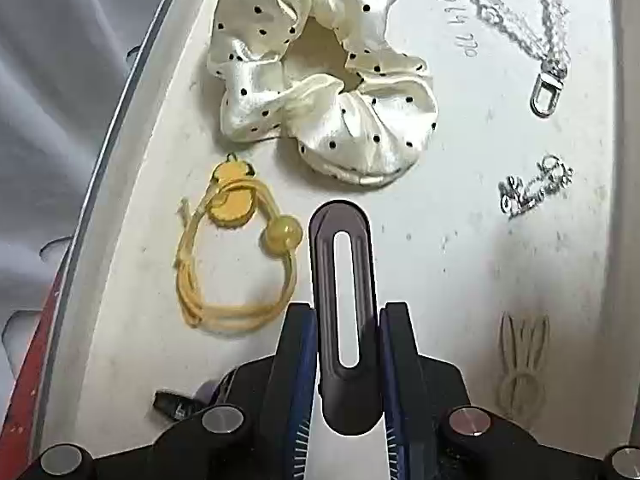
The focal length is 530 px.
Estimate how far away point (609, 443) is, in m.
0.173
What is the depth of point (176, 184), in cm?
19.5
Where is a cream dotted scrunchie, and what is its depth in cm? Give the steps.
Location: (369, 134)
Edges: (209, 46), (432, 86)
Apparent size = √((432 − 209)² + (86 − 46)²) = 227 px
Actual size ≈ 8.5 cm
Distance = focal length × actual size ÷ apparent size = 530 × 8.5 ÷ 227 = 19.8 cm
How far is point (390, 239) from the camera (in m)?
0.198
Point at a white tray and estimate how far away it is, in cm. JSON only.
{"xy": [583, 261], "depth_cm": 20.7}
